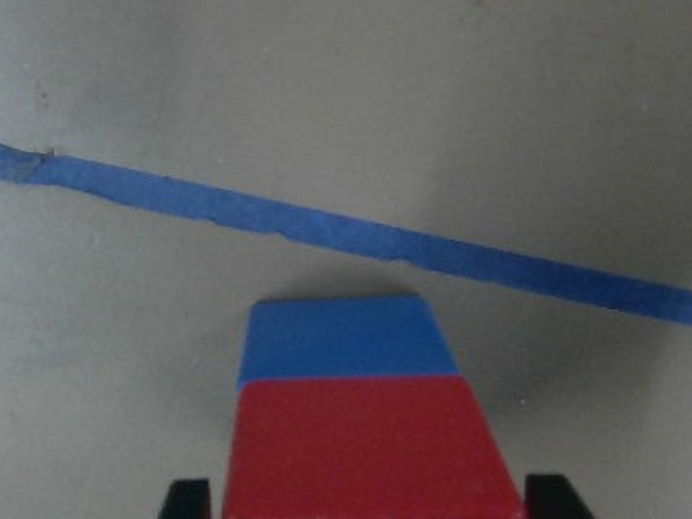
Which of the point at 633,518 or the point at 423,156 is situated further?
the point at 633,518

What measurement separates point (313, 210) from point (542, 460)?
0.101 m

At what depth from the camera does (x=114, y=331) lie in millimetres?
221

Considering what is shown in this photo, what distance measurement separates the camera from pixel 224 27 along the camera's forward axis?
0.198 meters

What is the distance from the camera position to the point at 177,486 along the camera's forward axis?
152mm

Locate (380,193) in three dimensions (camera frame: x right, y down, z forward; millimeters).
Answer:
(9, -18, 214)

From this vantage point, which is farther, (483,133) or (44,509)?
(44,509)

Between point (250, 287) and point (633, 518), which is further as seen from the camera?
point (633, 518)

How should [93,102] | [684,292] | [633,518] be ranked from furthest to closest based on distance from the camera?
1. [633,518]
2. [684,292]
3. [93,102]

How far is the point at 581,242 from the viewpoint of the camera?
0.221 metres

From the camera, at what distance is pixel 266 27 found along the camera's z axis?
19.9cm

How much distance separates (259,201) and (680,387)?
13.1cm

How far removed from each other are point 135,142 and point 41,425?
0.087 m

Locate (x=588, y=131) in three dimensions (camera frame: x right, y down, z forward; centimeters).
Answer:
(6.2, -3.3, 21.2)

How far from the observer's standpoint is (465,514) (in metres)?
0.137

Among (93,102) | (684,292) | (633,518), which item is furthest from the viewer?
(633,518)

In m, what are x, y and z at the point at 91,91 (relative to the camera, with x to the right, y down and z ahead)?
(-0.064, -0.042, 0.201)

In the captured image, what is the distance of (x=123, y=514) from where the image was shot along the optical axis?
239 millimetres

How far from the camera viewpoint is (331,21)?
0.199m

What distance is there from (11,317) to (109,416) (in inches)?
1.54

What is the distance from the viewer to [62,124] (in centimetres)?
20.3

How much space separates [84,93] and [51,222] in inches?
1.41
